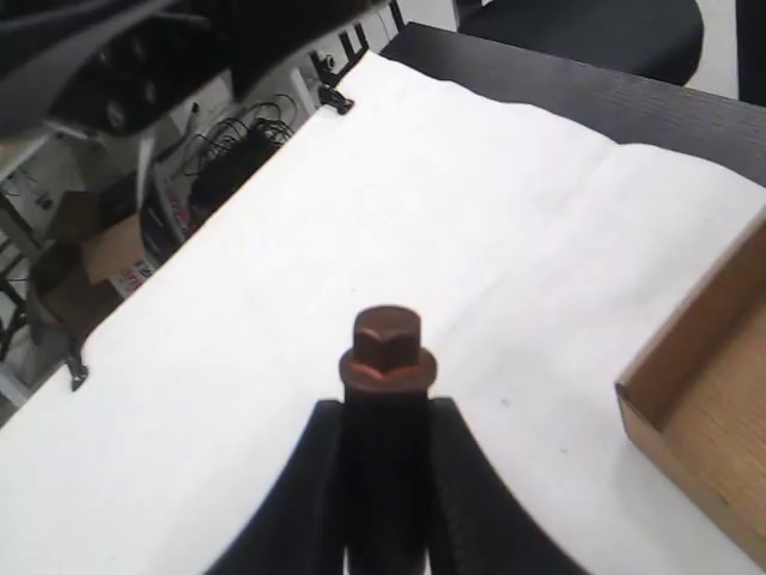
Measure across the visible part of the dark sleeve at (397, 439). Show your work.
Physical size ≈ 1.5 cm
Opposite edges: (341, 439), (429, 440)
Size in the image = √((429 - 341)² + (440 - 439)²) = 88 px
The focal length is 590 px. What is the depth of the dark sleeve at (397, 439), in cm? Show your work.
Distance = focal length × physical size / size in the image = 590 × 1.5 / 88 = 10.1 cm
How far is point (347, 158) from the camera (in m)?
0.603
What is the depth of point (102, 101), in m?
0.178
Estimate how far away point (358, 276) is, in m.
0.475
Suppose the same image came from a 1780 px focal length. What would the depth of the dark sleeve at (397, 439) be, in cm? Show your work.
Distance = focal length × physical size / size in the image = 1780 × 1.5 / 88 = 30.3 cm
